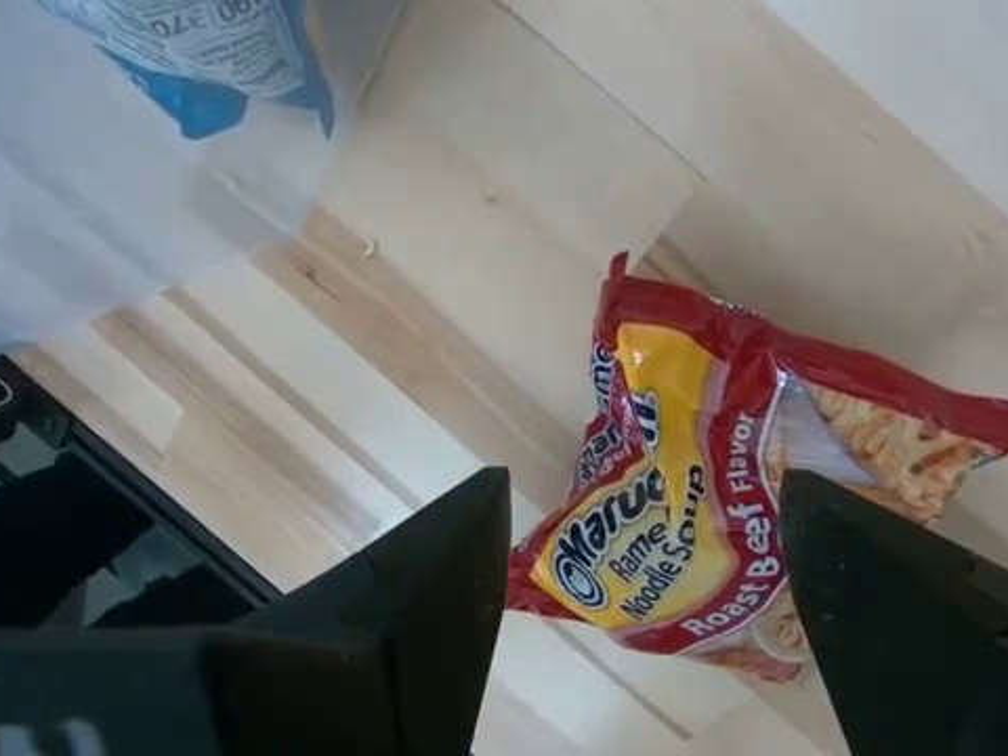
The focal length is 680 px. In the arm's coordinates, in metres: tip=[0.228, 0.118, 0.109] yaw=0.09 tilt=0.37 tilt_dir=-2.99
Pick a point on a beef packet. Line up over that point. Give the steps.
Beef packet: at (740, 400)
Where the gripper would land: (719, 377)
Error right in the image: about 0.006 m
Error up in the image: about -0.005 m
Image right, in the arm's axes = (cos(yaw), sin(yaw)) = (cos(0.09), sin(0.09)) = (0.996, 0.090)
Image up, in the arm's axes = (-sin(yaw), cos(yaw)) = (-0.090, 0.996)
Move = error right * image right + error up * image up = 0.006 * (0.996, 0.090) + (-0.005) * (-0.090, 0.996) = (0.006, -0.004) m
Goal = tip + move = (0.228, 0.118) + (0.006, -0.004) = (0.234, 0.114) m
Length of the move = sqrt(0.006^2 + (-0.004)^2) = 0.007 m
Lined up to begin with (within 0.02 m)? 0.007 < 0.02, so yes
